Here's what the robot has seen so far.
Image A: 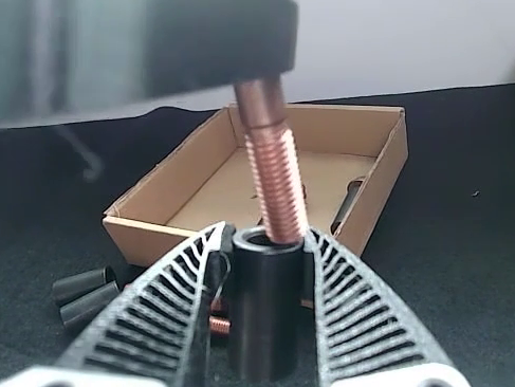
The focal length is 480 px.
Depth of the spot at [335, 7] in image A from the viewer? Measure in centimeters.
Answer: I'd say 41.5cm.
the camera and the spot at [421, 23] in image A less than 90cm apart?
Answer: yes
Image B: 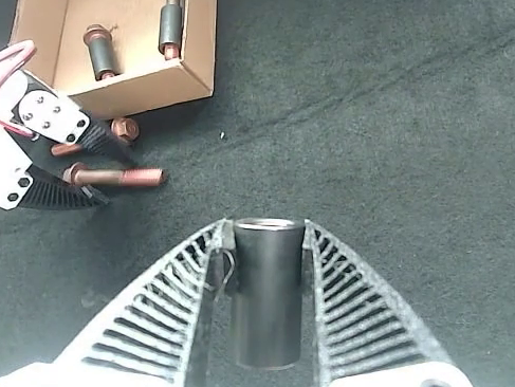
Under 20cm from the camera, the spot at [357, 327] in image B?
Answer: yes
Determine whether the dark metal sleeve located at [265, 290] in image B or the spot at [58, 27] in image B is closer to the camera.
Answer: The dark metal sleeve located at [265, 290] in image B is closer to the camera.
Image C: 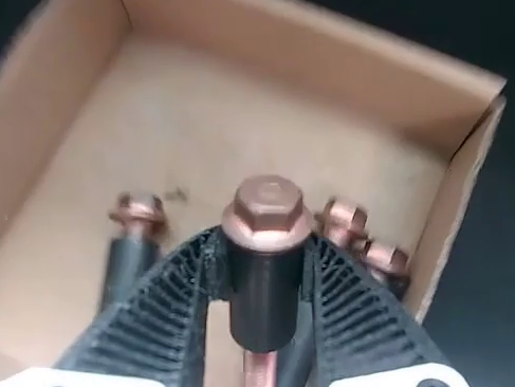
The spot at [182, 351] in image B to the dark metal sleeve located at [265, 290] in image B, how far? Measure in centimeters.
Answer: 4.0cm
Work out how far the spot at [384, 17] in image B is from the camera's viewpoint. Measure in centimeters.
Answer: I'd estimate 29.4cm.
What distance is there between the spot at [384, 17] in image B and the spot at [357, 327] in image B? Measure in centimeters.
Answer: roughly 24.9cm
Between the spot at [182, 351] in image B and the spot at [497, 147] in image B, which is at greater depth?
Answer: It's the spot at [497, 147] in image B.
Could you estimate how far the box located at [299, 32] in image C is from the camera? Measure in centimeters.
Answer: Estimated at 17.6cm.
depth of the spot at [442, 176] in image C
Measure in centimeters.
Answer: I'd estimate 18.5cm.
